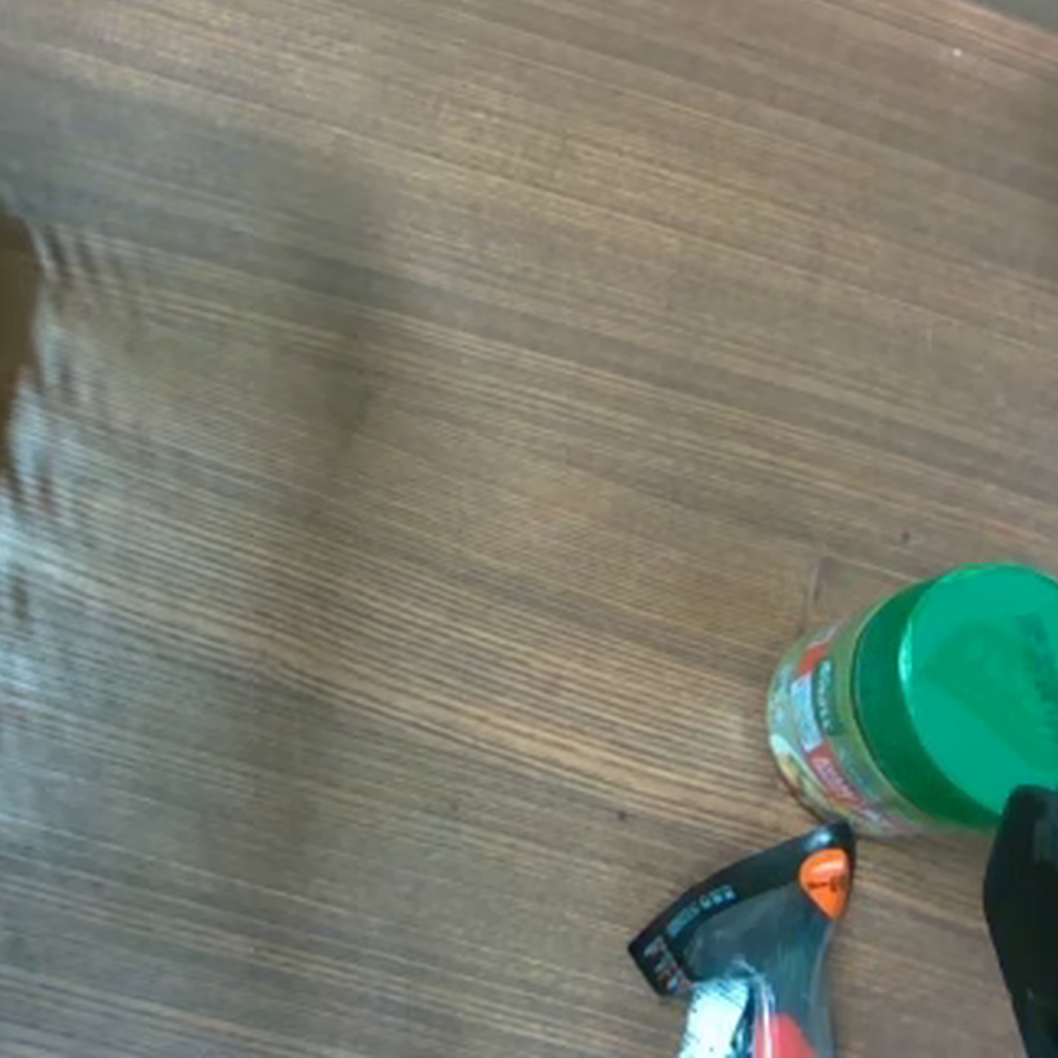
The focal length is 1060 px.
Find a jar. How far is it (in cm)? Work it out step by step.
Location: (952, 698)
Endpoints: (924, 582), (975, 827)
Size in pixels = sqrt((975 - 924)**2 + (827 - 582)**2) = 250 px
True size ~ 5.9 cm
Distance = focal length * true size / size in pixels = 1060 * 5.9 / 250 = 25.0 cm
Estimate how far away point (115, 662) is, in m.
0.317
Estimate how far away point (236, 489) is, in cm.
34.1
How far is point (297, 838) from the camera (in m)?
0.307
